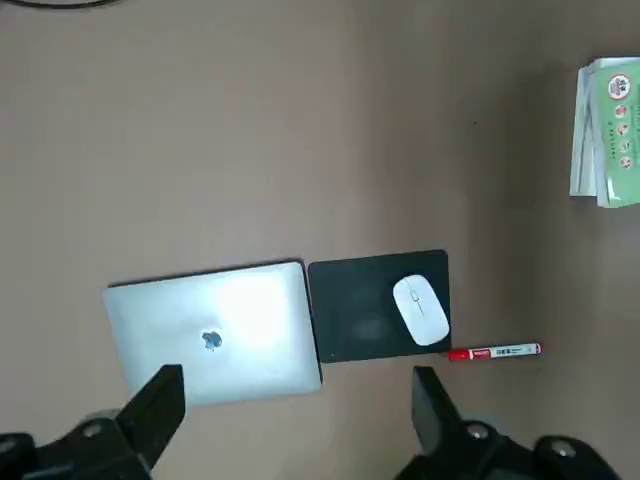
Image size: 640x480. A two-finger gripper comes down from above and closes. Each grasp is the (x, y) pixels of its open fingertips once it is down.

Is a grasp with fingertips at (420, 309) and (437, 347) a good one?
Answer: No

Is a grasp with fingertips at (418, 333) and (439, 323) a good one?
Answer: No

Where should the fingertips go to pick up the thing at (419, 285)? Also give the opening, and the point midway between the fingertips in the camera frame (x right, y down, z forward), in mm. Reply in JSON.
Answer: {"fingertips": [[395, 318], [443, 297]], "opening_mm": 78, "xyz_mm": [146, 94, 582]}

